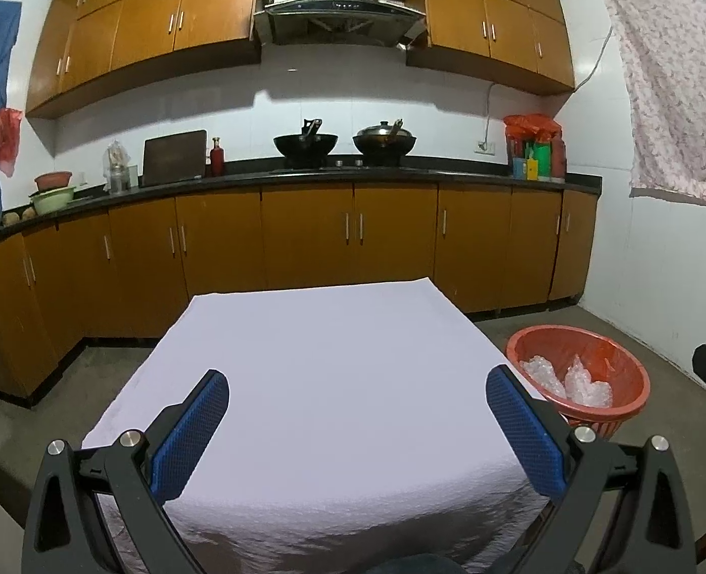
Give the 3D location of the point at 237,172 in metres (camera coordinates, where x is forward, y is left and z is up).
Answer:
(1.630, 0.672, 0.657)

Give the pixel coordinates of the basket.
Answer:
(622, 383)

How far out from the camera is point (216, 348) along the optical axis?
0.473m

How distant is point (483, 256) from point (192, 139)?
5.651ft

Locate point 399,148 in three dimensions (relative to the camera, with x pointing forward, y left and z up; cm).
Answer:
(140.7, -22.6, 67.7)

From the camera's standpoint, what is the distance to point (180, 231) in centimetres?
116.8

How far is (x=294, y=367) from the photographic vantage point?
0.432m

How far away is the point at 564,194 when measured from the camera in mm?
1380

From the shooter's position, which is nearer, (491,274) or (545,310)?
(491,274)

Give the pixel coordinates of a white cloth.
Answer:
(329, 383)

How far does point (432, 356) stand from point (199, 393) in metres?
0.402

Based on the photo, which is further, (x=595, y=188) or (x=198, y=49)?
(x=595, y=188)

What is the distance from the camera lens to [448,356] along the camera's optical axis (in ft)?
1.476

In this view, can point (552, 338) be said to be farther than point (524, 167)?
No

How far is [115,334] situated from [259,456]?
4.916 feet

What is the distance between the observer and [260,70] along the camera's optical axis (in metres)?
1.443

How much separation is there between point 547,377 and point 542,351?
0.521 feet

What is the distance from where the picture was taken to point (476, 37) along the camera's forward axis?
120.4 centimetres

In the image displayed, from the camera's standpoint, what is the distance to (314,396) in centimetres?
37.6
